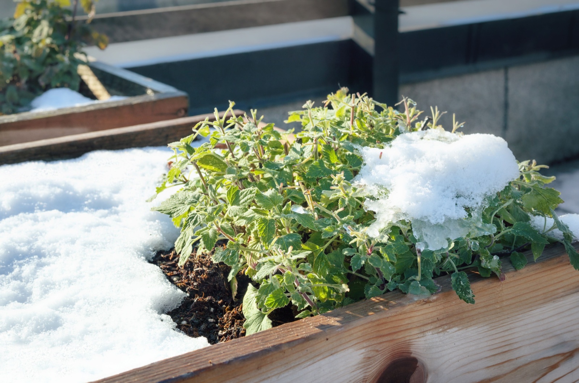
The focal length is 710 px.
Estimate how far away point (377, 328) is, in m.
0.663
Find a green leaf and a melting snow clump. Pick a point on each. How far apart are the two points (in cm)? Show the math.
Green leaf: pixel (253, 313), depth ≈ 73.0 cm
Melting snow clump: pixel (435, 183), depth ≈ 69.4 cm
Offset in the image plane ≈ 22.4 cm
Depth offset = 73.0 - 69.4 = 3.6 cm
Total distance = √(offset in the image plane² + depth offset²) = √(22.4² + 3.6²) = 22.7 cm
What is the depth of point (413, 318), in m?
0.676
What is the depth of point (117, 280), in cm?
81.7
